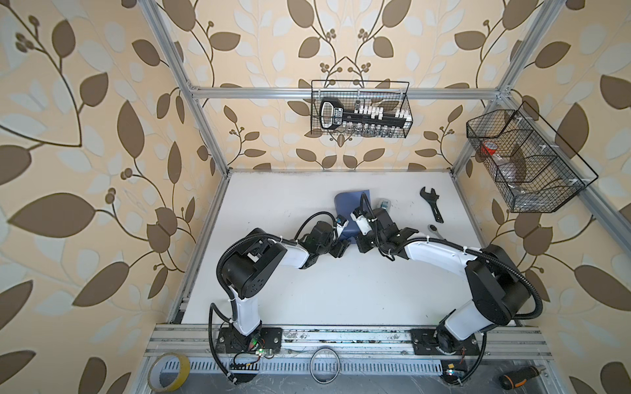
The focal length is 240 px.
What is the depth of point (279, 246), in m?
0.54
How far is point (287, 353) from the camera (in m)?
0.73
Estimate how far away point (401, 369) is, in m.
0.71
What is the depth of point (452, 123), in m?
1.05
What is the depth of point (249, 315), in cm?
60.1
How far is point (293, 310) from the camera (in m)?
0.91
